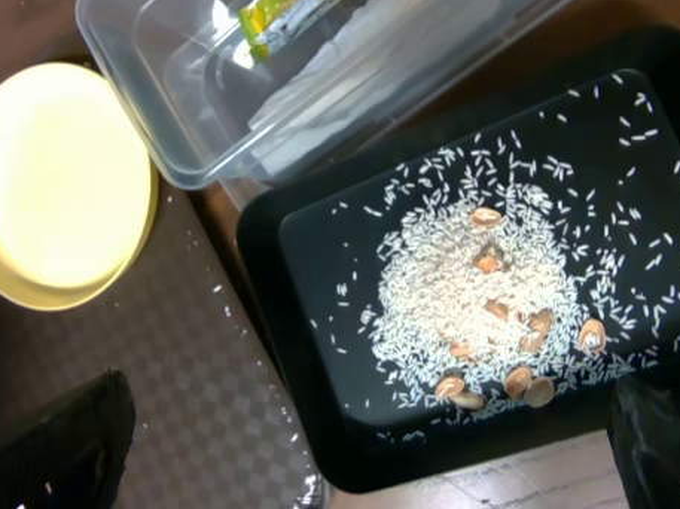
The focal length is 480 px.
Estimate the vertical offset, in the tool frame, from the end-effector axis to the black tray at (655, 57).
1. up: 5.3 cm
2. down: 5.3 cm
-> 1.
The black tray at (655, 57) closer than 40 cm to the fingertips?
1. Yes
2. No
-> 1.
